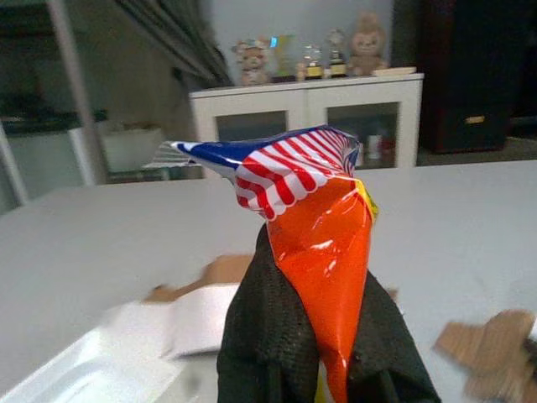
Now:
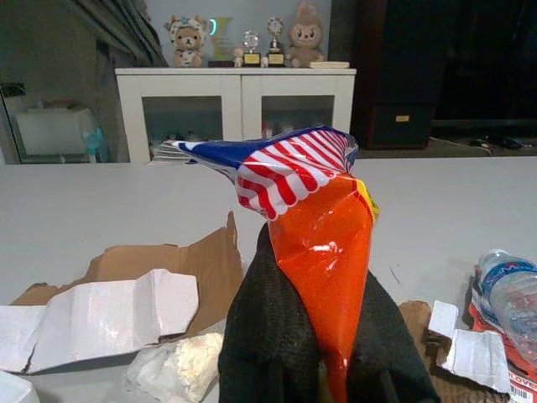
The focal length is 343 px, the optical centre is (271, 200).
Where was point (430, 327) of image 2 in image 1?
[529, 337]
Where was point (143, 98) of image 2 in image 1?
[214, 118]
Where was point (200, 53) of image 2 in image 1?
[265, 71]
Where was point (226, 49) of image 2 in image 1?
[289, 64]
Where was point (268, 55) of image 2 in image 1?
[330, 67]
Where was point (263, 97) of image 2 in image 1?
[326, 109]
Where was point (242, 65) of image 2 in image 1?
[305, 78]
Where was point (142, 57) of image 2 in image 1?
[212, 79]
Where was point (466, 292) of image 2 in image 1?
out of view
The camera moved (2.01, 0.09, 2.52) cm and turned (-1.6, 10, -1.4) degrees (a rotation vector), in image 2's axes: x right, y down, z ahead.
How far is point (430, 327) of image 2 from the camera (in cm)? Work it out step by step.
Match in image 1: (529, 337)
Lens distortion: small
Without the rotation = (529, 337) rotated by (1.6, -10, 1.4) degrees = (441, 318)
Parallax in x = 441 - 430 = 11 px
Pixels from centre = 441 - 271 = 170 px
Depth = (focal length * move right - pixels from centre * move ahead) / parallax = (343 * 2.01 - 170 * 2.52) / 11 = (689.43 - 428.4) / 11 = 261.03 / 11 = 23.7 cm
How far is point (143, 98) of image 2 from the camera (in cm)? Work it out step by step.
Match in image 1: (214, 118)
Lens distortion: small
Without the rotation = (214, 118) rotated by (1.6, -10, 1.4) degrees = (152, 102)
Parallax in x = 152 - 143 = 9 px, too small to triangulate
Depth ≈ 102.5 cm
